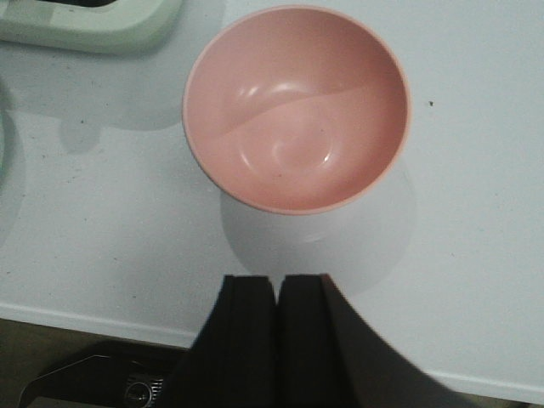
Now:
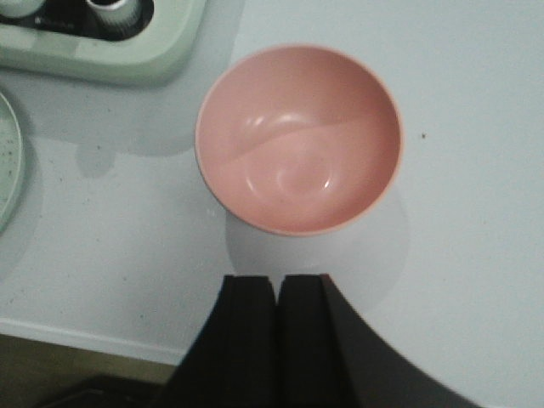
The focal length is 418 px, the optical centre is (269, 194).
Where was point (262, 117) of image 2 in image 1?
[256, 87]
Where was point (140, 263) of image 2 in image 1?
[131, 244]
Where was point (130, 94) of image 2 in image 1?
[114, 63]
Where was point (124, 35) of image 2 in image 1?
[102, 0]
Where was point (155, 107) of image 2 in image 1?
[141, 77]
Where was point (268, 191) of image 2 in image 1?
[264, 166]
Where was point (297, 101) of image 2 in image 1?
[294, 68]
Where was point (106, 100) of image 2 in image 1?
[89, 70]
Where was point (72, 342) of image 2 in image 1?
[63, 327]
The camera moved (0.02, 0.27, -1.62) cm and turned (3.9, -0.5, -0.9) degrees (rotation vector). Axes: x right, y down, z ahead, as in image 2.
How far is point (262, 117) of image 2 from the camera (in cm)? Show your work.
Same point in image 1: (256, 87)
Lens distortion: small
Corrected for the turn = (256, 87) rotated by (-3.9, 0.5, 0.9) degrees = (261, 117)
Disparity in x = 261 - 262 = -1 px, too small to triangulate
Estimated depth ≈ 30.1 cm
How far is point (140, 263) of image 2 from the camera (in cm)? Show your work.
Same point in image 1: (131, 244)
Lens distortion: small
Corrected for the turn = (131, 244) rotated by (-3.9, 0.5, 0.9) degrees = (133, 271)
Disparity in y = 271 - 263 = 8 px, too small to triangulate
Estimated depth ≈ 30.5 cm
